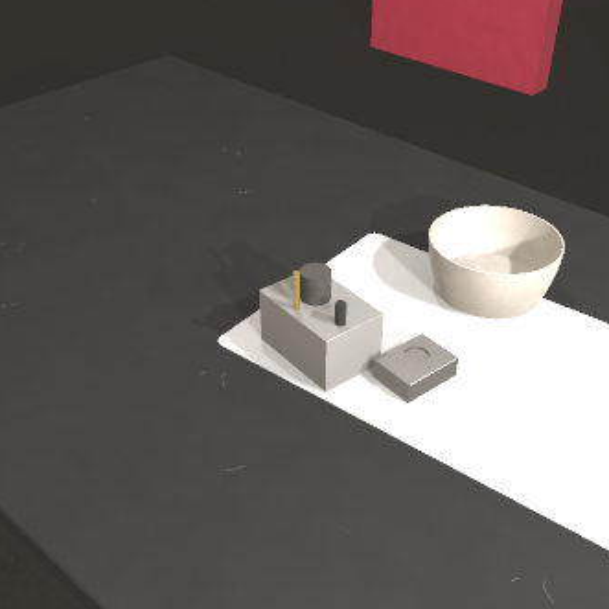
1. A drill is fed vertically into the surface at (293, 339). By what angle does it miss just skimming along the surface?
0°
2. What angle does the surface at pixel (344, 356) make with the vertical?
0°
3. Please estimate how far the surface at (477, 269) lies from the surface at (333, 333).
260mm
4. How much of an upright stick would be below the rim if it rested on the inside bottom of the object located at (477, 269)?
56mm
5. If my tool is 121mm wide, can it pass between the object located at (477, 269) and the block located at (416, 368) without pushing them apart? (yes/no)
No
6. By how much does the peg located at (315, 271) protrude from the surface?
30mm
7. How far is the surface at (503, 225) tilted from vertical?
9°
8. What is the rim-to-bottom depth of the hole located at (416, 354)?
3mm
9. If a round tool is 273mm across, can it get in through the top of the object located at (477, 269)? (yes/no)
No
